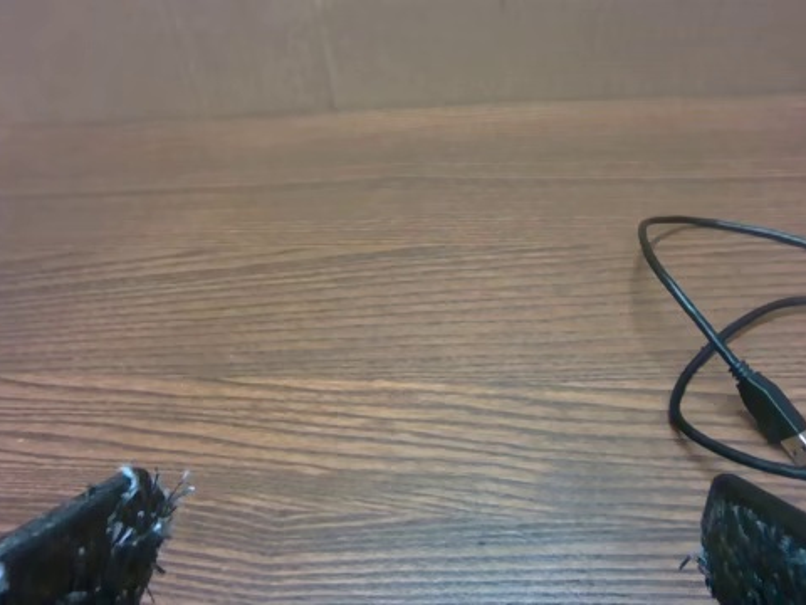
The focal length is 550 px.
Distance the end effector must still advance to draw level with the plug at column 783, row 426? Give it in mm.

117 mm.

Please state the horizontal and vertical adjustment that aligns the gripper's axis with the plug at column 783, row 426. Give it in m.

0.146 m right, 0.074 m down.

